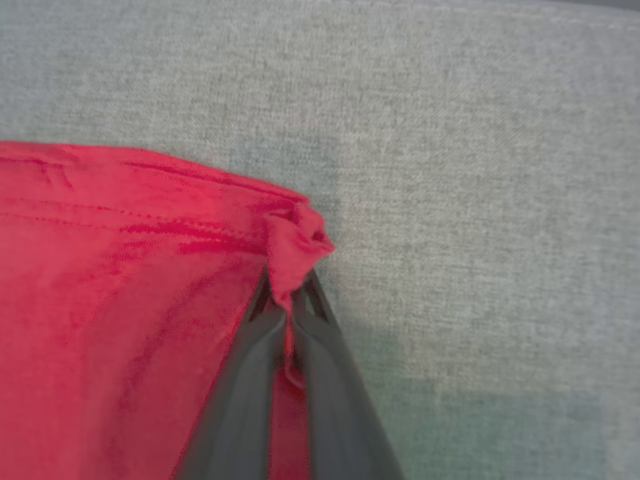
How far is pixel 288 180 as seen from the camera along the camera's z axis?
0.123 m

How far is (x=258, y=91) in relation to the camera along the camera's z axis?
0.415 feet

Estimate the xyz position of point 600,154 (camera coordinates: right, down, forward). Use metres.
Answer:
(0.100, -0.031, 0.133)

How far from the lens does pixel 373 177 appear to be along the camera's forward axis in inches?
4.99

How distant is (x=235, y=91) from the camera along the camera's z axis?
0.126m

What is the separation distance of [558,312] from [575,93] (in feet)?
0.260

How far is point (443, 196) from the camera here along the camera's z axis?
0.128 metres

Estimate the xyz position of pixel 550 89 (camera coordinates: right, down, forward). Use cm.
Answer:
(8.4, -5.5, 13.5)

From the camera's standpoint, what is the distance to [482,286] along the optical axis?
126 millimetres

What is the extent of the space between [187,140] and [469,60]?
0.109m

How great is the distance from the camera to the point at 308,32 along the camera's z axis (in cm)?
12.8

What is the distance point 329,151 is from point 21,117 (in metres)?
0.116

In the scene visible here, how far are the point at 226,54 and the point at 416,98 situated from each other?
0.073m

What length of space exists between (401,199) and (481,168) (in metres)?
0.031

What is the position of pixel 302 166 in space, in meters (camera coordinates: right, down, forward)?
(-0.007, -0.026, 0.124)

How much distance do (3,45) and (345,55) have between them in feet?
0.443

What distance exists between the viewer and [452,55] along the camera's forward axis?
133 millimetres

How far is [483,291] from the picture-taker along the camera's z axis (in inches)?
4.94
